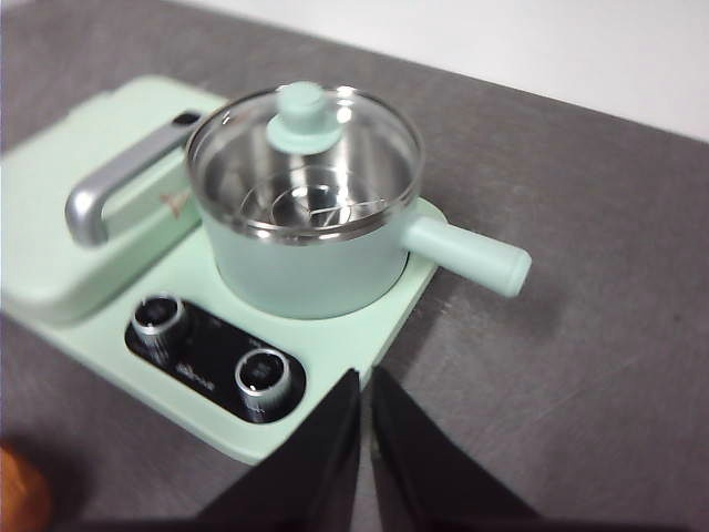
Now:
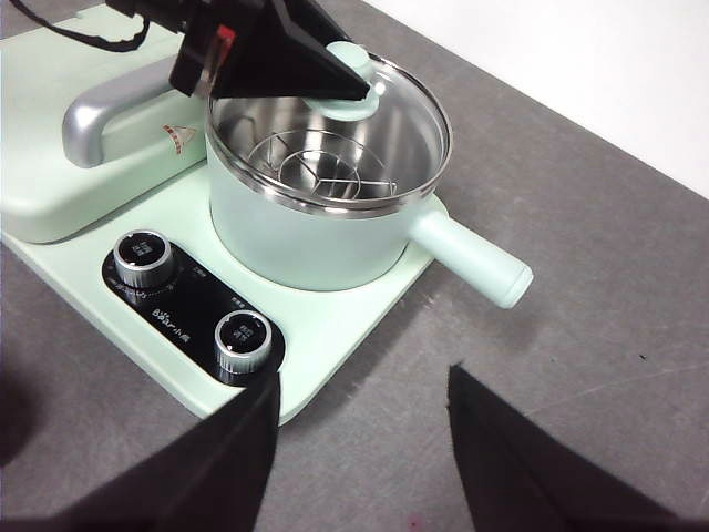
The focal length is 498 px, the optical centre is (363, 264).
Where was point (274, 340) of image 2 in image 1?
[292, 372]
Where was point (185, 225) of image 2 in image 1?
[194, 282]
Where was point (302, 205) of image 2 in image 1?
[295, 240]
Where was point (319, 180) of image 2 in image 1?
[311, 213]
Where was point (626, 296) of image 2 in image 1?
[647, 260]
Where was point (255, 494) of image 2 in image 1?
on the gripper
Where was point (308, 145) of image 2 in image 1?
[294, 183]
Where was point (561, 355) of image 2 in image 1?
[589, 332]
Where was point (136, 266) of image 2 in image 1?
[154, 329]
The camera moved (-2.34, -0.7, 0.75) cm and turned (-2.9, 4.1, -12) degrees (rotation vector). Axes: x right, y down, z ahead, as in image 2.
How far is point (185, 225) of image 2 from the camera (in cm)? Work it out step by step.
Same point in image 1: (194, 282)
Lens distortion: small
Without the rotation = (194, 282) rotated by (2.9, -4.1, 12) degrees = (156, 217)
Parallax in x = 156 - 185 = -29 px
Pixels from centre = 156 - 363 = -207 px
Depth = (focal length * move right - pixels from centre * move ahead) / parallax = (498 * (-2.34) - (-207) * 0.75) / (-29) = (-1165.32 - (-155.25)) / (-29) = -1010.07 / (-29) = 34.8 cm
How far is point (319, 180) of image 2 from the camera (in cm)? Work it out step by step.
Same point in image 1: (311, 213)
Lens distortion: small
Without the rotation = (311, 213) rotated by (2.9, -4.1, 12) degrees = (289, 173)
Parallax in x = 289 - 319 = -30 px
Pixels from centre = 289 - 363 = -74 px
Depth = (focal length * move right - pixels from centre * move ahead) / parallax = (498 * (-2.34) - (-74) * 0.75) / (-30) = (-1165.32 - (-55.5)) / (-30) = -1109.82 / (-30) = 37.0 cm
